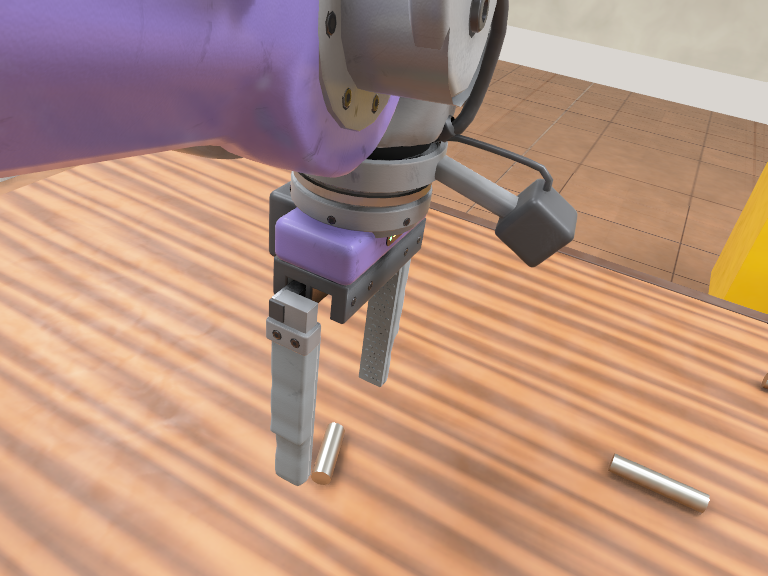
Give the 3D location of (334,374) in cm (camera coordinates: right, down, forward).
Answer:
(-4.7, 8.1, 56.7)

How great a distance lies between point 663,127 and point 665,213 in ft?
4.631

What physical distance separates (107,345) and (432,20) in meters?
0.538

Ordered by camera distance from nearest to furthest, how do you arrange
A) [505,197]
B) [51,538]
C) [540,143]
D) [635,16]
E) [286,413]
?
[505,197] < [286,413] < [51,538] < [540,143] < [635,16]

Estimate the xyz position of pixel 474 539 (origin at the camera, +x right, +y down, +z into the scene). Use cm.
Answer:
(6.6, 18.5, 44.2)

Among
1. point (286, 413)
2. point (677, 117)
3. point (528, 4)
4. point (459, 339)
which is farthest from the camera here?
point (528, 4)

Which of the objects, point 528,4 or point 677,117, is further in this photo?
point 528,4

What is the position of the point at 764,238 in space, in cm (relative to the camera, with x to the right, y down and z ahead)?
(98.5, -12.8, 156.1)

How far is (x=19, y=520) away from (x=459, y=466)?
324 mm

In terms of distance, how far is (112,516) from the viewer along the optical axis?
1.398ft

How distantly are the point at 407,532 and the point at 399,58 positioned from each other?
1.289 feet

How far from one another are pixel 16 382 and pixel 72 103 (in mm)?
532

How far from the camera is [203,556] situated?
410 millimetres

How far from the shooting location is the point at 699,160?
11.895 ft

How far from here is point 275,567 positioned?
1.342ft

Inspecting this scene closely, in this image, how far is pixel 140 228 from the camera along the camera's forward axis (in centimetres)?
73.6

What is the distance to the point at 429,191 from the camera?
0.268m

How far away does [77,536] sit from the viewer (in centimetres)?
41.1

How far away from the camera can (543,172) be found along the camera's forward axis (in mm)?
237

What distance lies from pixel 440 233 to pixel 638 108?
13.650 feet

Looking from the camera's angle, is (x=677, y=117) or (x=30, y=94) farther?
(x=677, y=117)

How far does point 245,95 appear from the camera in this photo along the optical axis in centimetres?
10.8

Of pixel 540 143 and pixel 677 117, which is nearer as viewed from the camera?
pixel 540 143
